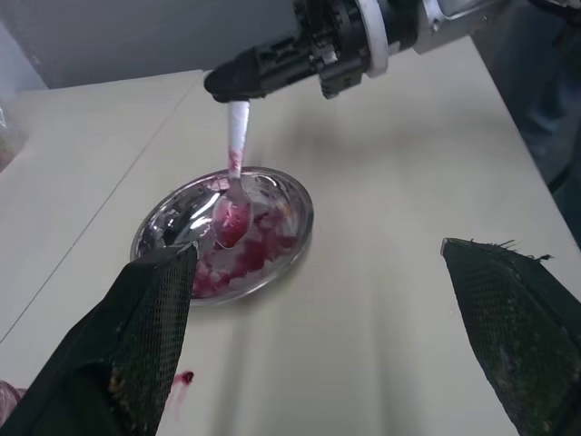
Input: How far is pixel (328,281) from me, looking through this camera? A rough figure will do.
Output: 240 millimetres
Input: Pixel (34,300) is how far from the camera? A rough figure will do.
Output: 283 millimetres
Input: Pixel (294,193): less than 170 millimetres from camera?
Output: No
